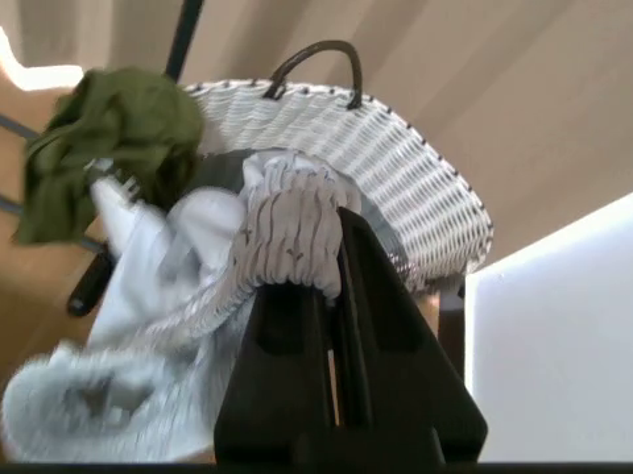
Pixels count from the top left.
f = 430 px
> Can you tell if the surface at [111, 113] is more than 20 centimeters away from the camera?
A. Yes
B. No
A.
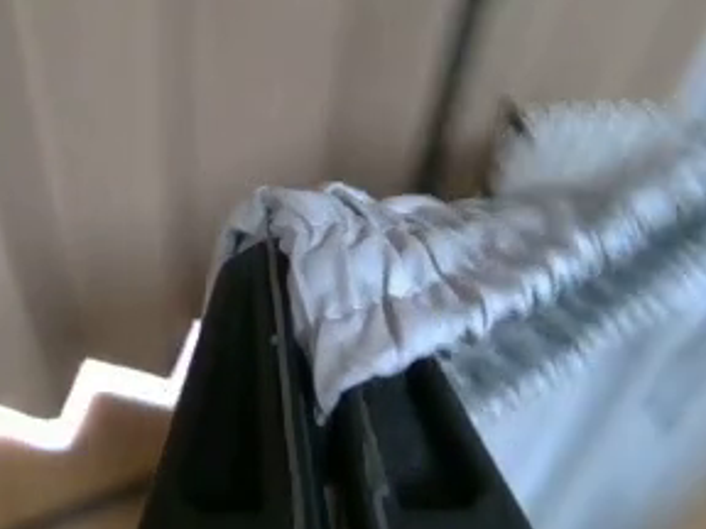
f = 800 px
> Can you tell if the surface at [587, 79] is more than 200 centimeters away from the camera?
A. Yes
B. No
B.
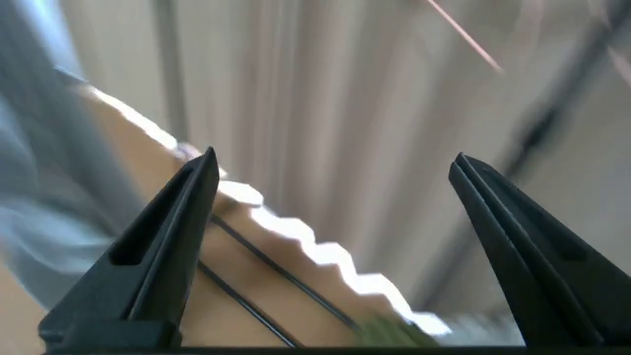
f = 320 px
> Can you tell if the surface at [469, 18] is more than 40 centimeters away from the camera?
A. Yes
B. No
A.
